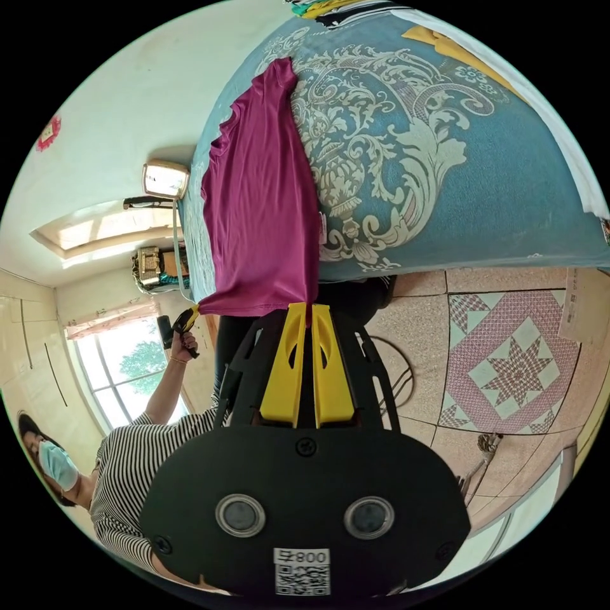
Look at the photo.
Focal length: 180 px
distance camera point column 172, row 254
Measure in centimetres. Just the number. 208.5
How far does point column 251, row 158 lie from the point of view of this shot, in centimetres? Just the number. 29.0
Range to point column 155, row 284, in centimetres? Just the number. 199.0
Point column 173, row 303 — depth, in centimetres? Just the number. 256.4
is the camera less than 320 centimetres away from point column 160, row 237 yes
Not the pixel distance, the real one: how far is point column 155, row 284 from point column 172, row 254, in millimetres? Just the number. 508
